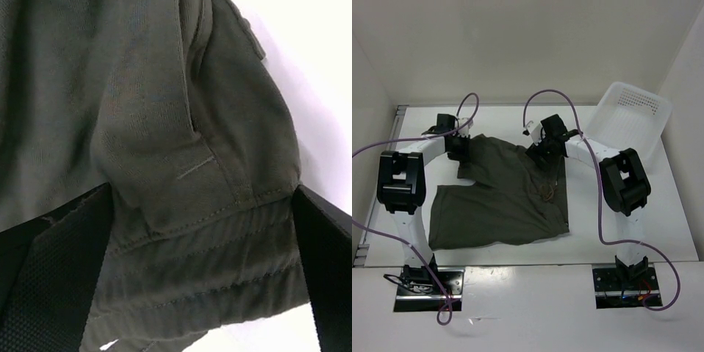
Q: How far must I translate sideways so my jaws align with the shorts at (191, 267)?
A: 4 mm to the left.
